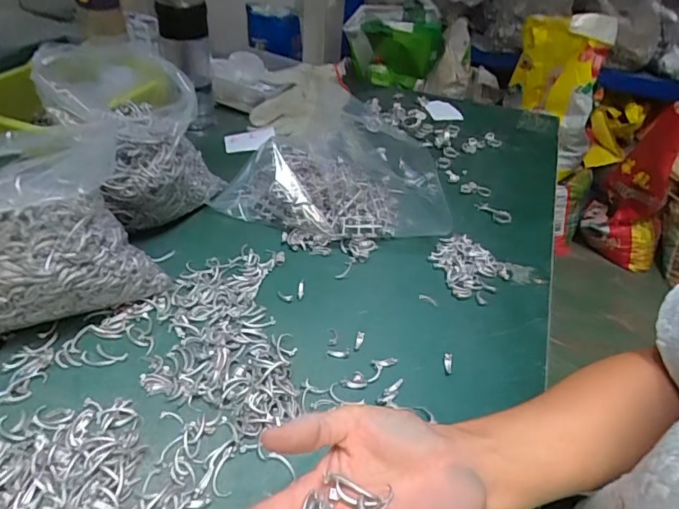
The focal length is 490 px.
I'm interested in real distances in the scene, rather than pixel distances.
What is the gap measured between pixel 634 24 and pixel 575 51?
0.25 metres

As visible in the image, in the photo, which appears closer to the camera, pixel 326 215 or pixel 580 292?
pixel 326 215

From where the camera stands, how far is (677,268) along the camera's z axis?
1720 millimetres

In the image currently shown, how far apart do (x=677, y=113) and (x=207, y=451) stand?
1.65 meters

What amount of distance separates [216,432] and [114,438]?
7.2 cm

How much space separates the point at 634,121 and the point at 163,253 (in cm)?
181.2

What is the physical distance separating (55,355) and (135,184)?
0.572 feet

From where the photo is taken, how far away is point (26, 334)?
433mm

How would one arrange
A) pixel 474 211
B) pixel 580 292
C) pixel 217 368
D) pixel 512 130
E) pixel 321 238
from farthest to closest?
pixel 580 292 > pixel 512 130 > pixel 474 211 > pixel 321 238 > pixel 217 368

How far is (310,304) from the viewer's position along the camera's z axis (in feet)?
1.59

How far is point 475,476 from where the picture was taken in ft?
0.85

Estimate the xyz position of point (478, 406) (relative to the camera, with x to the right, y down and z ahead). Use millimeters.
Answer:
(117, 128, 412)

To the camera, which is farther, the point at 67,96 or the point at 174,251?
the point at 174,251

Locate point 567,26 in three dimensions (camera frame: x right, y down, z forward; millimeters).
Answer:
(674, -672, 1447)

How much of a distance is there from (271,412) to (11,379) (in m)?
0.21

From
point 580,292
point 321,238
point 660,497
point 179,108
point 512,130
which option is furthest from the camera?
point 580,292

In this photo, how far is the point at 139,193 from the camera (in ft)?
1.60

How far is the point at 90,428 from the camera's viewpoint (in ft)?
1.21

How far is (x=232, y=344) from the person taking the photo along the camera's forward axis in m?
0.43

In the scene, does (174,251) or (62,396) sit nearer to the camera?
(62,396)

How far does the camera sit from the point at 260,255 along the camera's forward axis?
53.5 centimetres

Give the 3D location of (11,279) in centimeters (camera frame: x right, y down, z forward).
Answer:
(-24.7, 1.9, 36.9)

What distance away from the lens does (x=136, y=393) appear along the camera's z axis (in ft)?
1.30
